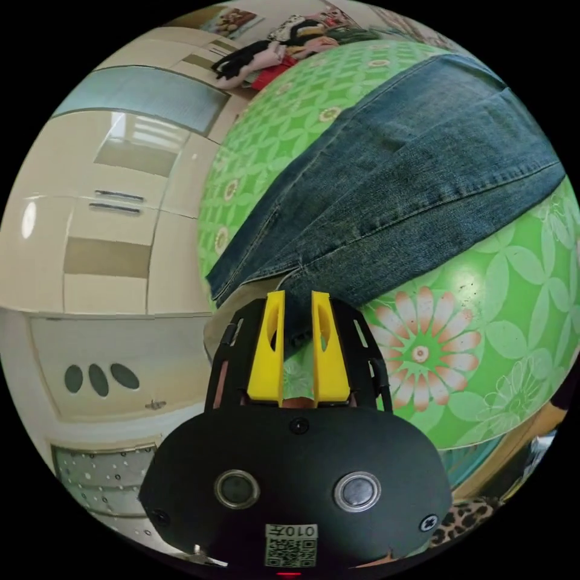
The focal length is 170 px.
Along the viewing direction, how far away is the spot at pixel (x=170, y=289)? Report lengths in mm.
Somewhere near 720mm.

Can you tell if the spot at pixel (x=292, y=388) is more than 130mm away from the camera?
yes

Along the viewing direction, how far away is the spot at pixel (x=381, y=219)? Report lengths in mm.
I'd say 149mm.

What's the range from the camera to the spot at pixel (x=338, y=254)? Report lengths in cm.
Estimated at 18.0cm.

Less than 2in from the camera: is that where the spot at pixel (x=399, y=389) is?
no

